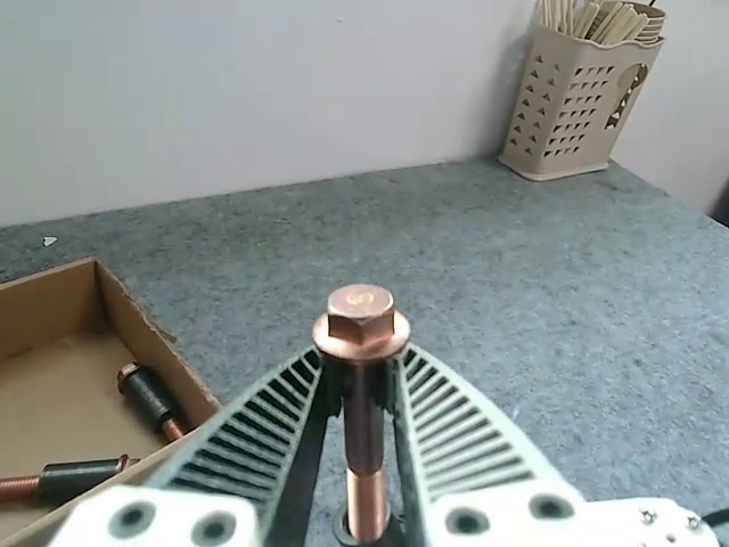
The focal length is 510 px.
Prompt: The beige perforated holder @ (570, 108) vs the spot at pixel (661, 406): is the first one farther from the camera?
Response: yes

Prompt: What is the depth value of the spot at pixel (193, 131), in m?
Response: Depth: 0.448 meters.

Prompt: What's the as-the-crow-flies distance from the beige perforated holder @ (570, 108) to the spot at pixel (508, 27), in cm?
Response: Somewhere around 11.4 centimeters.

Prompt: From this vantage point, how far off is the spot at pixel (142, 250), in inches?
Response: It's about 16.1 inches away.

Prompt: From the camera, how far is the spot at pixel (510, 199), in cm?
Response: Close to 58.3 centimeters.

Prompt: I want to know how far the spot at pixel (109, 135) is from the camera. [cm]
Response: Roughly 41.4 centimeters from the viewpoint.

